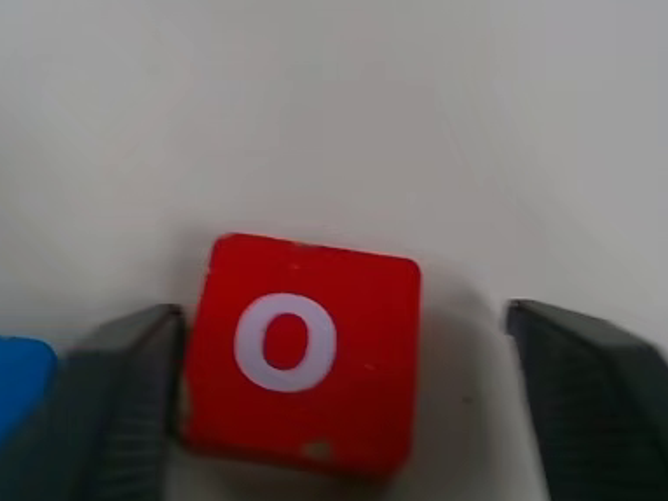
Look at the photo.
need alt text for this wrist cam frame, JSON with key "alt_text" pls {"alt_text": "Red block marked with a white O on a pale surface between two dark, blurry gripper fingers, with part of a blue object at the left edge"}
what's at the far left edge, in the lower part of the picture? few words blue object with a rounded corner, partly cut off
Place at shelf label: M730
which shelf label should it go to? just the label M730
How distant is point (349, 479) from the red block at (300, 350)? 1.9 cm.
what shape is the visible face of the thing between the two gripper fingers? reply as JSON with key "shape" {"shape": "roughly square"}
